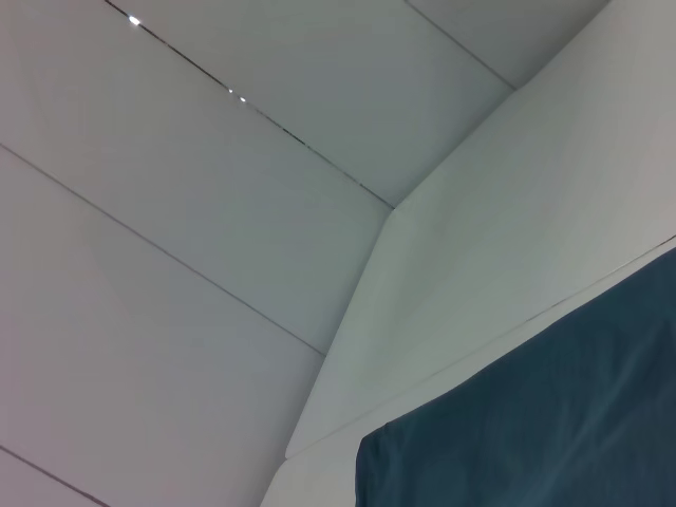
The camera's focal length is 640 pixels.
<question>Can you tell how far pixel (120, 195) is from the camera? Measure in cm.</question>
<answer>~108.0cm</answer>
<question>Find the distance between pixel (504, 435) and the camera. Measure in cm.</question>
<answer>~49.0cm</answer>
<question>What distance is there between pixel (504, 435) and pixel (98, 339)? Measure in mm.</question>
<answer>~687mm</answer>
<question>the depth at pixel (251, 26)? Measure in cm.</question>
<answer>~112.6cm</answer>
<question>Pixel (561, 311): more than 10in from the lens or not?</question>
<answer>yes</answer>
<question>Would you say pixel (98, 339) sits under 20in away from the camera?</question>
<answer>no</answer>
